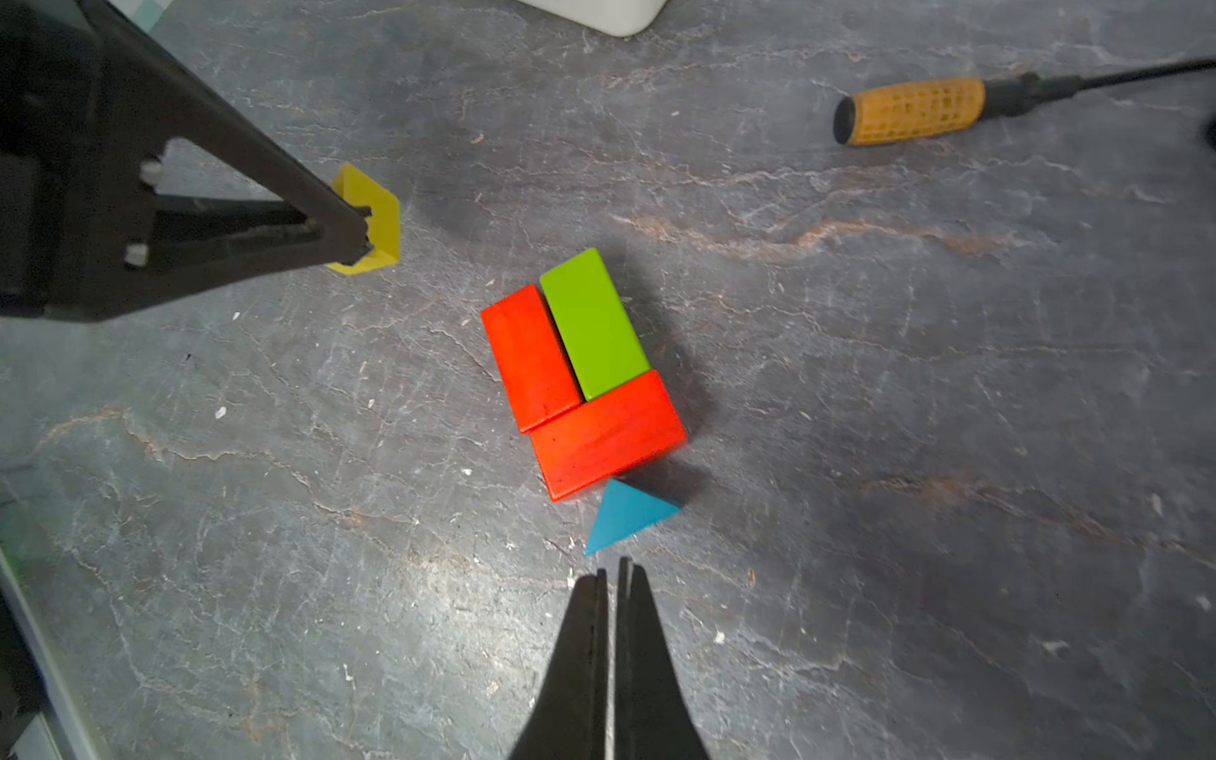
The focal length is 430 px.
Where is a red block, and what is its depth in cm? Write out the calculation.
Position in the image: (538, 378)
Edges: (506, 297), (552, 419)
Size in pixels = √((552 − 506)² + (419 − 297)²) = 130 px
True size ≈ 5.8 cm
Distance from the camera = focal length × true size ÷ size in pixels = 430 × 5.8 ÷ 130 = 19.2 cm
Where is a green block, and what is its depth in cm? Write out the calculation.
Position in the image: (605, 354)
Edges: (566, 262), (619, 386)
Size in pixels = √((619 − 566)² + (386 − 262)²) = 135 px
True size ≈ 6.0 cm
Distance from the camera = focal length × true size ÷ size in pixels = 430 × 6.0 ÷ 135 = 19.1 cm
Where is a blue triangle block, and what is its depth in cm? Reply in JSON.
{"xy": [631, 510], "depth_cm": 16.5}
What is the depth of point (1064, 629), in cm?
15.0
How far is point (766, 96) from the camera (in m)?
0.228
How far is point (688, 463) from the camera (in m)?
0.192
